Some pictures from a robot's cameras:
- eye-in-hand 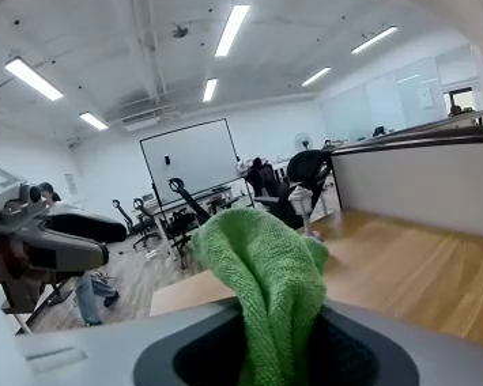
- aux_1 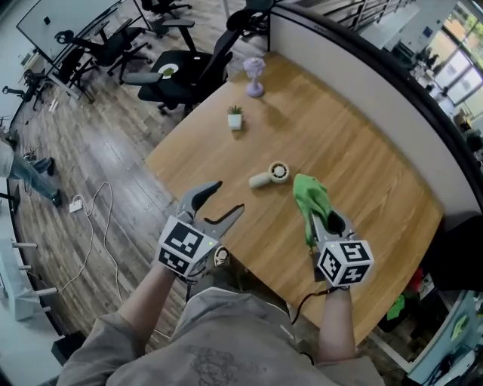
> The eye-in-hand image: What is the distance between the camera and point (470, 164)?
Somewhere near 11.9in.
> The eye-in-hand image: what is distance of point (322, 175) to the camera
Somewhere near 36.9in.
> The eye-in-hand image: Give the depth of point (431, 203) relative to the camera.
I'd say 16.9in.
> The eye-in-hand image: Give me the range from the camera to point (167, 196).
Somewhere near 109.3in.
